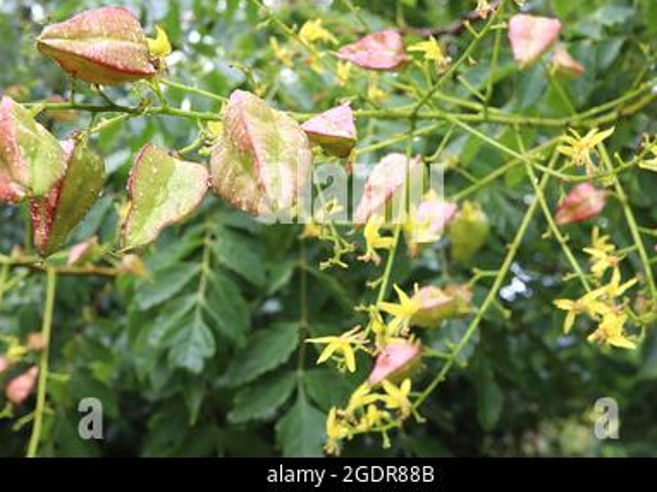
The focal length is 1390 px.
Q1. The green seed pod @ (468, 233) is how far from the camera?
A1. approximately 65.7 cm

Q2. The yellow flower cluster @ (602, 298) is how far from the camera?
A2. approximately 58.2 cm

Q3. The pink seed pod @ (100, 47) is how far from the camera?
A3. approximately 46.1 cm

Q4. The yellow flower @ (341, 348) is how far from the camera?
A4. approximately 54.3 cm

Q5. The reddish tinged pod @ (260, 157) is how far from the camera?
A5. approximately 44.3 cm

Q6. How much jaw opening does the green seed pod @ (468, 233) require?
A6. approximately 1.8 cm

